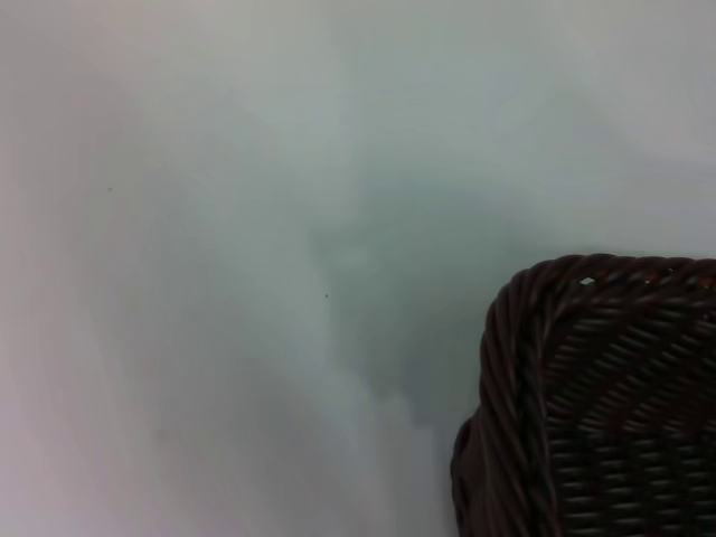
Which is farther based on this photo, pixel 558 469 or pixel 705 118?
pixel 705 118

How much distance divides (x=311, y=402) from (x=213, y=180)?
10.4 cm

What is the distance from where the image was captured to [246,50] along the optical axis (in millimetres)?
327

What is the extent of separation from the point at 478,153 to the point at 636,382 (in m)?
0.14

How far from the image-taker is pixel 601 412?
26.2 cm

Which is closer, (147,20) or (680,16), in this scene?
(147,20)

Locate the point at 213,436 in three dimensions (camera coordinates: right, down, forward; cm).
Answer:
(-5.0, 6.0, 24.8)

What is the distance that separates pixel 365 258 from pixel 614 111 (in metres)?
0.17

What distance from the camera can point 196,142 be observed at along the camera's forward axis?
0.982ft

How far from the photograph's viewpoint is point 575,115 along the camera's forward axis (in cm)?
36.2

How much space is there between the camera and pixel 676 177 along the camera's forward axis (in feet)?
1.18

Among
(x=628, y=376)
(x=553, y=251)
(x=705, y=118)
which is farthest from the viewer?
(x=705, y=118)

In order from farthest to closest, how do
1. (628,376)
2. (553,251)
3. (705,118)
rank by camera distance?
1. (705,118)
2. (553,251)
3. (628,376)

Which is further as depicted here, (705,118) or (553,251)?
(705,118)

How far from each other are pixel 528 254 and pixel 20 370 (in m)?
0.22

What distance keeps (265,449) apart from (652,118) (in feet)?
0.90

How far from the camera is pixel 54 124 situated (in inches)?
11.27

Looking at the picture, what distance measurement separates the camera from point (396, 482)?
257 mm

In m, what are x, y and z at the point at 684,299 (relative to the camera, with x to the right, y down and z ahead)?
(0.102, 0.008, 0.210)

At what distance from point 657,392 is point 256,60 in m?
0.23

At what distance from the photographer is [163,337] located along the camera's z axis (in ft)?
0.85

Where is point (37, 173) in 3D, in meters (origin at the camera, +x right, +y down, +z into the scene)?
(-0.125, -0.039, 0.275)

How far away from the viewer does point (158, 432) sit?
245mm
